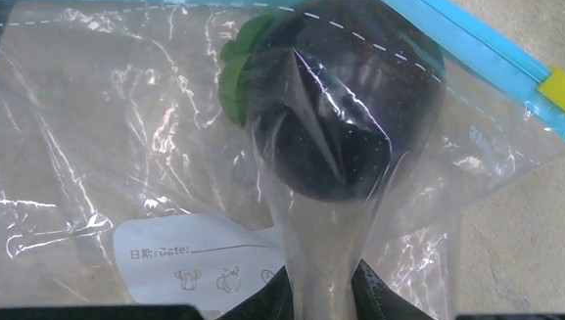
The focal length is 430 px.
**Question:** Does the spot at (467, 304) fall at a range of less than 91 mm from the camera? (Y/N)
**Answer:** N

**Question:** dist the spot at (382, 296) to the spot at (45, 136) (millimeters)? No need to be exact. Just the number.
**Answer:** 143

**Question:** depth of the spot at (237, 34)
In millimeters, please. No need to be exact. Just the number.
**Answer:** 162

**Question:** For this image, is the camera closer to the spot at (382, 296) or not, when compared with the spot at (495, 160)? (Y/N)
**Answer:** Y

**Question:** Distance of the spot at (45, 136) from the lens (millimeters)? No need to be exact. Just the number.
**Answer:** 175

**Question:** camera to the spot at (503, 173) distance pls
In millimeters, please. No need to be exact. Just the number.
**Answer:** 165

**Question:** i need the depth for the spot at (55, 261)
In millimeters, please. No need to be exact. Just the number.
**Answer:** 181

